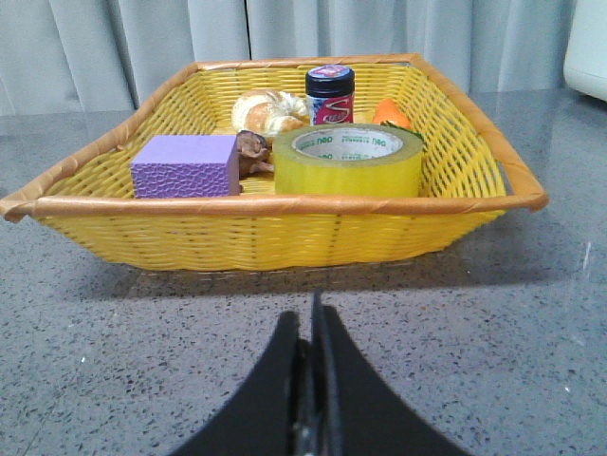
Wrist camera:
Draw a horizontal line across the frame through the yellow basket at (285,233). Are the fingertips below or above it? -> below
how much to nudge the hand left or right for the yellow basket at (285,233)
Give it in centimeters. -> left by 1.2 centimeters
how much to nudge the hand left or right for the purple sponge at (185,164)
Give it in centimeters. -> left by 7.6 centimeters
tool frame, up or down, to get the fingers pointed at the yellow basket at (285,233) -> down
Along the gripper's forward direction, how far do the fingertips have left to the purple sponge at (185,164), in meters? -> roughly 0.186 meters
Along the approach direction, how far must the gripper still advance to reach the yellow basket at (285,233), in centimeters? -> roughly 14.4 centimeters
